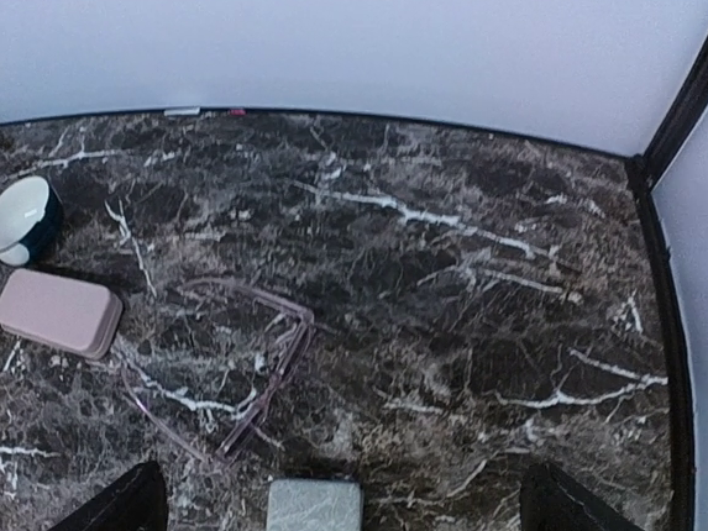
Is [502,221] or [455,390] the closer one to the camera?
[455,390]

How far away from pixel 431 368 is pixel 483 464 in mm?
93

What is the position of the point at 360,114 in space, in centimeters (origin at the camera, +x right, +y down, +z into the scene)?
(0.9, -20.1, 53.9)

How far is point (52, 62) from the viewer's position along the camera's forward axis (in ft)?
1.630

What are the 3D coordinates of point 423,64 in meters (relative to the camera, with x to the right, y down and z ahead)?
(0.084, -0.240, 0.465)

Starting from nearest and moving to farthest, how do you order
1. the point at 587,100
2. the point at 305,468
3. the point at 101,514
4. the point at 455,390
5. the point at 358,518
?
the point at 101,514 < the point at 358,518 < the point at 305,468 < the point at 455,390 < the point at 587,100

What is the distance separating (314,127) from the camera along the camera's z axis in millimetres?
507

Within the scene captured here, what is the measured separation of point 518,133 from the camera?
52.3cm

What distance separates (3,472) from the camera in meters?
0.286

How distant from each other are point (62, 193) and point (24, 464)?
35.2 cm

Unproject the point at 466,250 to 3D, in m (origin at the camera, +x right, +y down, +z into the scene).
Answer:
(0.111, -0.015, 0.408)

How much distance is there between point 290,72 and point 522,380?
0.444 meters

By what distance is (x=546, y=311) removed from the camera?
1.215ft

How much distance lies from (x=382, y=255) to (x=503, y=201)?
15.1 cm

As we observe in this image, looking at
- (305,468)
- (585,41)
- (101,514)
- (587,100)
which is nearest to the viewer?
(101,514)

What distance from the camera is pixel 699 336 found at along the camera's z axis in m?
0.367

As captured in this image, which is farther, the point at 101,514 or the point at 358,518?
the point at 358,518

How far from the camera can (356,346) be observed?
0.359m

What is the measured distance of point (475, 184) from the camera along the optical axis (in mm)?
452

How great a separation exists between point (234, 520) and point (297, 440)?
0.085 metres

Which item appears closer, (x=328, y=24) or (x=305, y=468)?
(x=305, y=468)

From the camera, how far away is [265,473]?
0.303m

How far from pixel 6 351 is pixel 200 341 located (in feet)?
0.820
